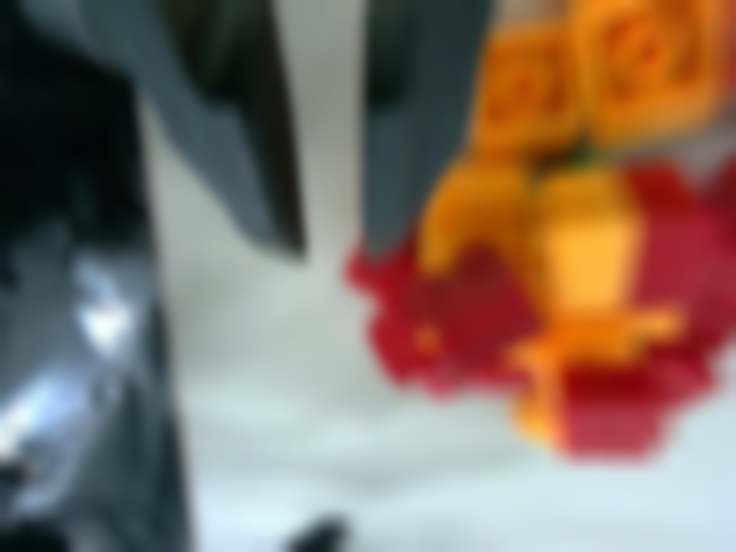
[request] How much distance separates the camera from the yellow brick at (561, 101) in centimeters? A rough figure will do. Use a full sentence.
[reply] Looking through the camera, the yellow brick at (561, 101) is about 14 cm away.
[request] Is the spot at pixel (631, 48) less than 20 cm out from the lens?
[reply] Yes.
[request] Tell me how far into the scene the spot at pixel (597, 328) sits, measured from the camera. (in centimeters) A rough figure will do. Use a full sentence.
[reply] Seen from the camera, the spot at pixel (597, 328) lies at a depth of 15 cm.
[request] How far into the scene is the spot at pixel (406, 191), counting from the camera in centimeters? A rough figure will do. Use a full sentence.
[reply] The spot at pixel (406, 191) is at a depth of 7 cm.
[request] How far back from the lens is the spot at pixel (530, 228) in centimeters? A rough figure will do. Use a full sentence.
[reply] The camera is separated from the spot at pixel (530, 228) by 13 cm.
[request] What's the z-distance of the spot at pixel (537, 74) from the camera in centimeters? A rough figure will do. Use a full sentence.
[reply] The spot at pixel (537, 74) lies at roughly 13 cm from the camera.
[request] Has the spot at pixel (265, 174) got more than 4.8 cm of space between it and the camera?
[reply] Yes.
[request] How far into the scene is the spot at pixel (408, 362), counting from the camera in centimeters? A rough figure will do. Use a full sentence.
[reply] The camera is separated from the spot at pixel (408, 362) by 19 cm.
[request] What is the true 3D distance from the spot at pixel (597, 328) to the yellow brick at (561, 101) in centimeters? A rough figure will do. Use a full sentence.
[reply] The distance of the spot at pixel (597, 328) from the yellow brick at (561, 101) is about 7 cm.
